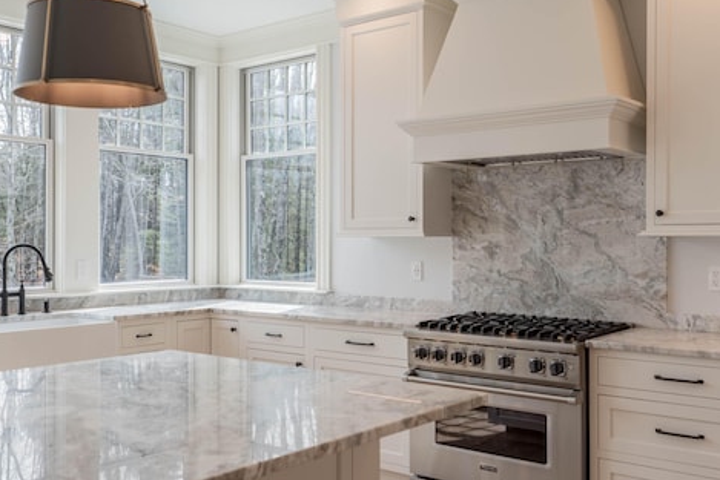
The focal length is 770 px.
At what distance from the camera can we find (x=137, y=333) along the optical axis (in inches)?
177

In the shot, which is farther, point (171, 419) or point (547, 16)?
point (547, 16)

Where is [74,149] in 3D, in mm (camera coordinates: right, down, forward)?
(-1751, -555, 4727)

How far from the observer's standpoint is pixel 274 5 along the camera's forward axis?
4.79 m

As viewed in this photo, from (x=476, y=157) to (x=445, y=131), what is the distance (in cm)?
21

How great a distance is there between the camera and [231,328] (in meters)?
4.74

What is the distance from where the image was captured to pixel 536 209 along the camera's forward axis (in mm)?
4035

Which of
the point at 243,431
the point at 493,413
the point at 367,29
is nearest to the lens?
the point at 243,431

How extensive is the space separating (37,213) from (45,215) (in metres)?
0.05

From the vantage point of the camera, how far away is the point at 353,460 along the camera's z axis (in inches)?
75.4

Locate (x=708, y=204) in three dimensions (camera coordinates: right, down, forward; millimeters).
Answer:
(1448, -147, 3200)

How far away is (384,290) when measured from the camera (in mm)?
4710

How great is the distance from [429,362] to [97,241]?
2379mm

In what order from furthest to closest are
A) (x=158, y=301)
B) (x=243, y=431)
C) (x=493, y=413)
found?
(x=158, y=301)
(x=493, y=413)
(x=243, y=431)

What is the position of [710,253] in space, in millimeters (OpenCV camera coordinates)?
(1593, 63, 3504)

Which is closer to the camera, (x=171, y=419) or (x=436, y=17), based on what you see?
(x=171, y=419)

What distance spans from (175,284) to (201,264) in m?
0.24

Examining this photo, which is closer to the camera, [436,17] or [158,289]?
[436,17]

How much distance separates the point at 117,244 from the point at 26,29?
3367mm

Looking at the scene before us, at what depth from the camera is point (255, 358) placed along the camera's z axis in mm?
4611

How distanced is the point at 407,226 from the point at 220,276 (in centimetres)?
200

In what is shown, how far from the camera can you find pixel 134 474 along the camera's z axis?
52.0 inches

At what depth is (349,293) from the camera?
4.89 m
